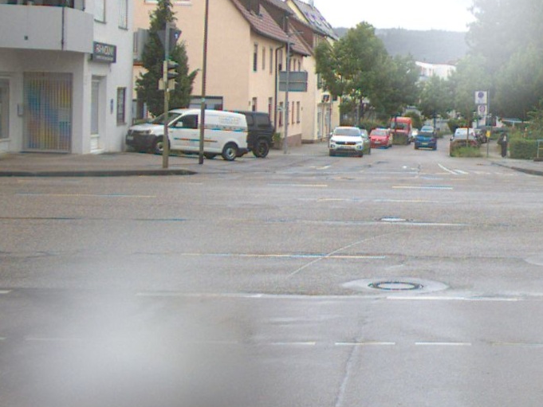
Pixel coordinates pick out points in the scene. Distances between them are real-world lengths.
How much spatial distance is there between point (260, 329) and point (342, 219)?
35.8ft

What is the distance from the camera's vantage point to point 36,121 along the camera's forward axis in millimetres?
43426

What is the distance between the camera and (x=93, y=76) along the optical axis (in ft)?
145

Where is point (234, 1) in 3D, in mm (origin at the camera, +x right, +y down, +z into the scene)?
(-1906, -10171, 68604)

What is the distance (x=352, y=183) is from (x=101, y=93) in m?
17.7

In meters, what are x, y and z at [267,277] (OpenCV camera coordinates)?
(-0.04, 0.90, 16.66)

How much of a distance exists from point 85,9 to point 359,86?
123 feet

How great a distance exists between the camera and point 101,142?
47115 mm

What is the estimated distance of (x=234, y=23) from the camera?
6891 centimetres

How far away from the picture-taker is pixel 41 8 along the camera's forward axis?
143ft

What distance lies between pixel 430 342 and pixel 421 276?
4.85m

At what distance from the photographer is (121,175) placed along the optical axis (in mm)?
36215

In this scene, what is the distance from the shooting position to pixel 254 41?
7023 cm

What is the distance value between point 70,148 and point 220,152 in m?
8.63

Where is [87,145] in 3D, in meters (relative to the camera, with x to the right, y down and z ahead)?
(-6.03, -1.85, 43.86)

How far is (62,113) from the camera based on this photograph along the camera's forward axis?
4355 cm

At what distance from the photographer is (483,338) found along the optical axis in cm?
1187
